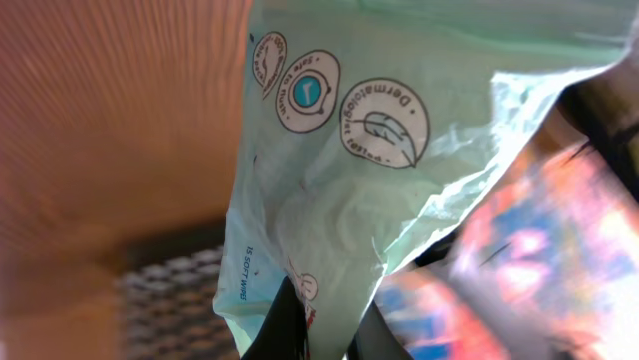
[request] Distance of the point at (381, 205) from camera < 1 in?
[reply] No.
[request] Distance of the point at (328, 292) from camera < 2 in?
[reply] No.
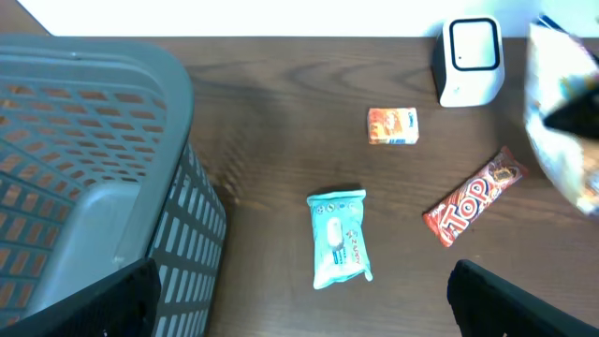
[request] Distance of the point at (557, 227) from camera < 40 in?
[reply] Yes.
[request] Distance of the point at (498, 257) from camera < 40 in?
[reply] Yes.
